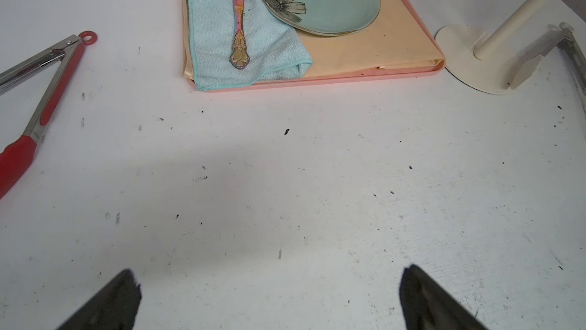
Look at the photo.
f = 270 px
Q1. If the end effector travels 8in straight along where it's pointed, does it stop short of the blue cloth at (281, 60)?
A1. yes

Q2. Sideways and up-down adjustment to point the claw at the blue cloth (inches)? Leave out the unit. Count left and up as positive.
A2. (-0.8, 0.3)

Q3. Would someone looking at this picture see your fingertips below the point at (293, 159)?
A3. yes

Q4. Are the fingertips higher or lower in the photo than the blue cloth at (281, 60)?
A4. lower

